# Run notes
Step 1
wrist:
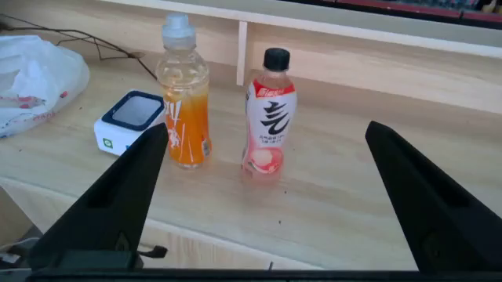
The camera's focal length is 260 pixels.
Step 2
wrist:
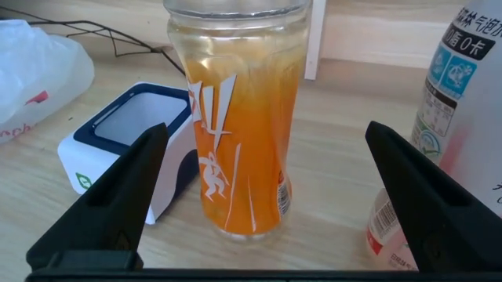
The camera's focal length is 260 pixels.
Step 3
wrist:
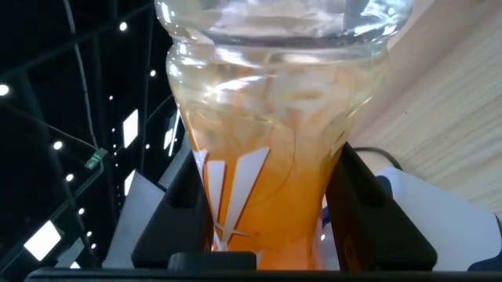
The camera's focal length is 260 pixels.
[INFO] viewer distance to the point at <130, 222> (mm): 767
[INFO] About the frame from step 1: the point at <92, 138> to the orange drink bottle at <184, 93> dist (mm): 254
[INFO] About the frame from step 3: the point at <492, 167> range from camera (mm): 174
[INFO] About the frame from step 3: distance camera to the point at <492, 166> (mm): 174
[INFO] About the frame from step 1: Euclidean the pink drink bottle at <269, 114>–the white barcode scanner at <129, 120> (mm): 252
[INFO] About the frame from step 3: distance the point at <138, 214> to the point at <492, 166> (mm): 755
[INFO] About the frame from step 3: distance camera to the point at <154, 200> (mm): 682
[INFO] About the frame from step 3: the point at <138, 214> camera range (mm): 724
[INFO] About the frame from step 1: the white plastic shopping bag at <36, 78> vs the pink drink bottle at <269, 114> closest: pink drink bottle
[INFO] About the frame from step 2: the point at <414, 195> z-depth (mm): 88
